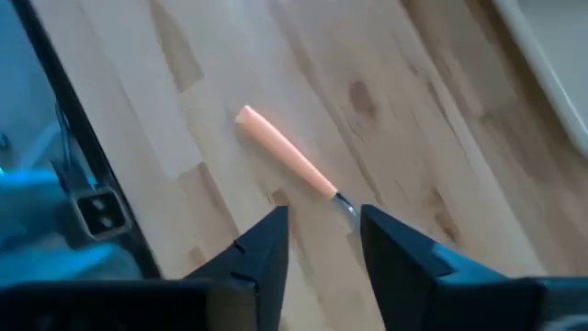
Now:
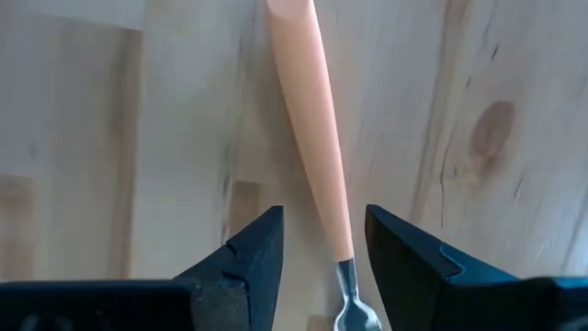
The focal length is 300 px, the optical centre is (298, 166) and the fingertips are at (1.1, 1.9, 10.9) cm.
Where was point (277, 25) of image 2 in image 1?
[243, 125]
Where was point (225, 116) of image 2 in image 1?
[250, 170]
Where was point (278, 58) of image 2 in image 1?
[252, 136]
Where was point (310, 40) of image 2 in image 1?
[258, 122]
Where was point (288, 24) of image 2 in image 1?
[247, 123]
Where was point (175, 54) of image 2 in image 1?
[219, 162]
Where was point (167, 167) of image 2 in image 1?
[241, 206]
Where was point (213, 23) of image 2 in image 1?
[225, 142]
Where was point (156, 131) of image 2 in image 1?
[229, 195]
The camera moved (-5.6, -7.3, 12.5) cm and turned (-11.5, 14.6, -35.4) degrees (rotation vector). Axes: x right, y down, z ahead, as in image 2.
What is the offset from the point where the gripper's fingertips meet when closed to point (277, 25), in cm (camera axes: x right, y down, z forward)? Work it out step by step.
In image 1: (243, 125)
Lens distortion: small
With the camera's turn undone = (243, 125) rotated by (11.5, -14.6, 35.4) degrees = (217, 6)
Disparity in x = 217 - 277 = -60 px
Pixels from centre = 217 - 298 = -81 px
Depth = (focal length * move right - pixels from centre * move ahead) / disparity = (300 * (-5.6) - (-81) * 12.5) / (-60) = (-1680 - (-1012.5)) / (-60) = -667.5 / (-60) = 11.1 cm
Right of the camera = (x - centre x) * depth / focal length = (277 - 298) * 11.1 / 300 = -0.8 cm
Down from the camera = (y - centre y) * depth / focal length = (25 - 166) * 11.1 / 300 = -5.2 cm
From the fingertips = (right, down, depth) - fingertips = (-0.8, -5.2, 11.1) - (1.1, 1.9, 10.9) = (-1.9, -7.1, 0.2) cm
Would the fingertips close on that exact spot? no
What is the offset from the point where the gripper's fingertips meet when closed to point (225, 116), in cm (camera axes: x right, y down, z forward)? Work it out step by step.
In image 1: (250, 170)
Lens distortion: small
With the camera's turn undone = (250, 170) rotated by (11.5, -14.6, 35.4) degrees = (196, 54)
Disparity in y = 54 - 116 = -62 px
Pixels from centre = 54 - 166 = -112 px
Depth = (focal length * move down - pixels from centre * move ahead) / disparity = (300 * (-7.3) - (-112) * 12.5) / (-62) = (-2190 - (-1400)) / (-62) = -790 / (-62) = 12.7 cm
Right of the camera = (x - centre x) * depth / focal length = (225 - 298) * 12.7 / 300 = -3.1 cm
Down from the camera = (y - centre y) * depth / focal length = (116 - 166) * 12.7 / 300 = -2.1 cm
From the fingertips = (right, down, depth) - fingertips = (-3.1, -2.1, 12.7) - (1.1, 1.9, 10.9) = (-4.2, -4.0, 1.8) cm
Would the fingertips close on that exact spot? no
